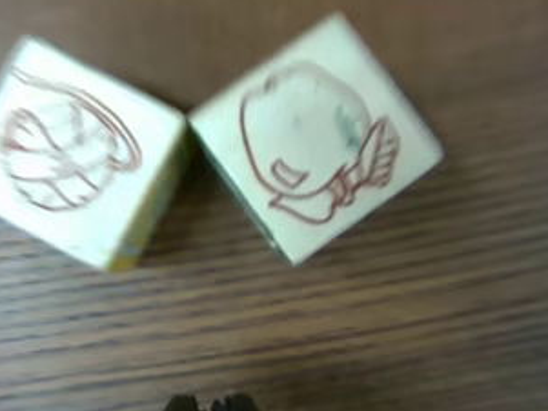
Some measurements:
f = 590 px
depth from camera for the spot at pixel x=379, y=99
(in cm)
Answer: 9.7
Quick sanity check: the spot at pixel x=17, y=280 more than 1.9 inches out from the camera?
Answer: yes
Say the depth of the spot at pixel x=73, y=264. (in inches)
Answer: 4.8
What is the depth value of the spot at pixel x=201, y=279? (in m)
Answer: 0.123
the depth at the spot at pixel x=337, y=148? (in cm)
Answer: 9.6
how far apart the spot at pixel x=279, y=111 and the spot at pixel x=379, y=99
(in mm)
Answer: 16
